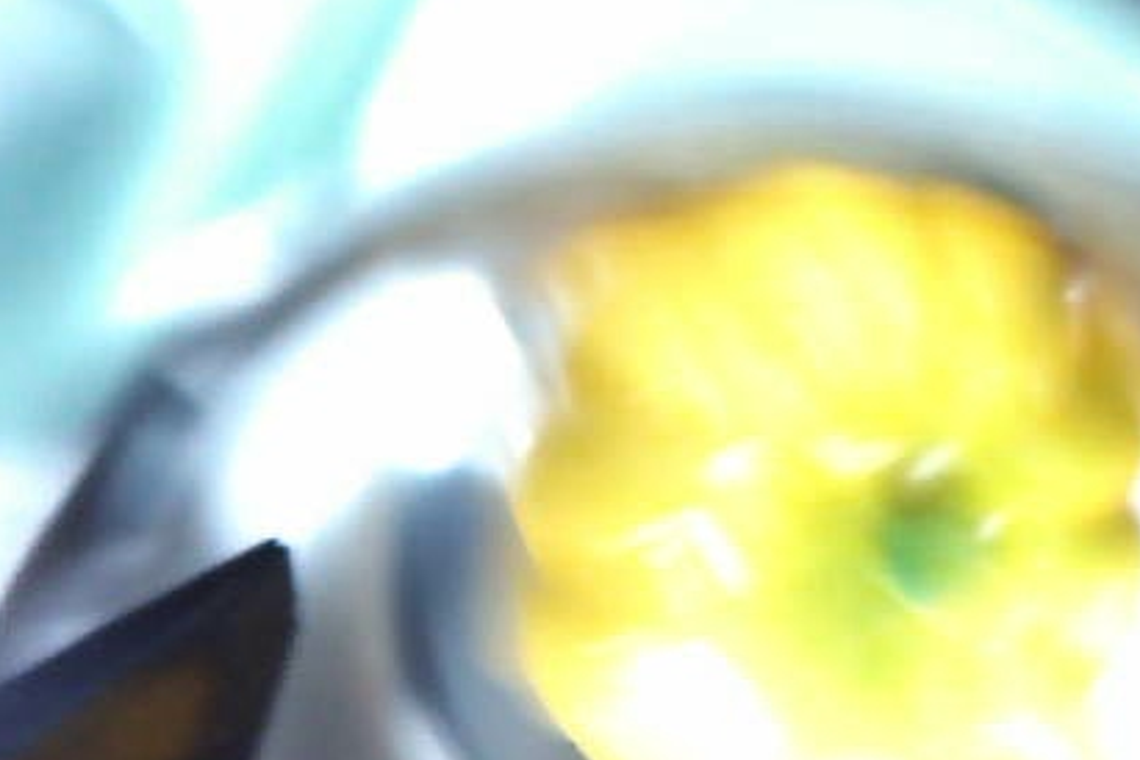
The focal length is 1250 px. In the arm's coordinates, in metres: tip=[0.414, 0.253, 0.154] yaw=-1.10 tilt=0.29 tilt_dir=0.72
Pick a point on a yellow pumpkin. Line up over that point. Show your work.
Yellow pumpkin: pixel (839, 514)
Where the gripper would land: (767, 526)
Error right in the image ≈ 0.009 m
Error up in the image ≈ 0.001 m
Image right, in the arm's axes = (cos(yaw), sin(yaw)) = (cos(-1.10), sin(-1.10)) = (0.454, -0.891)
Image up, in the arm's axes = (-sin(yaw), cos(yaw)) = (0.891, 0.454)
Move = error right × image right + error up × image up = 0.009 × (0.454, -0.891) + 0.001 × (0.891, 0.454) = (0.005, -0.008) m
New position = tip + move = (0.414, 0.253) + (0.005, -0.008) = (0.419, 0.245) m
Distance to move = √(0.005² + (-0.008)²) = 0.009 m
Lined up before the move (within 0.02 m)? 0.009 < 0.02, so yes
